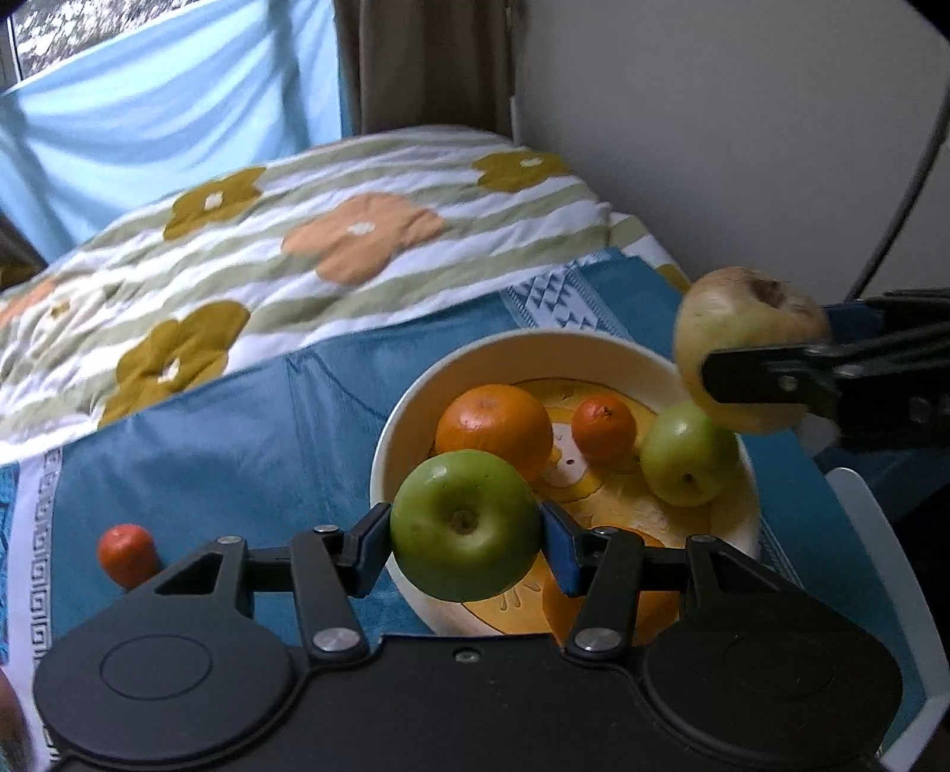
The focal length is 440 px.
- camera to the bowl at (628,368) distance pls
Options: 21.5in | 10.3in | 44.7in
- 10.3in
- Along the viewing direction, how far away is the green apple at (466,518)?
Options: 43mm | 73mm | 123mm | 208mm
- 123mm
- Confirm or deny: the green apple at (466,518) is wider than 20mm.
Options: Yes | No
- Yes
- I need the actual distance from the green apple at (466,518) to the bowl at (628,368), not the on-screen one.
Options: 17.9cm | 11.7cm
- 17.9cm
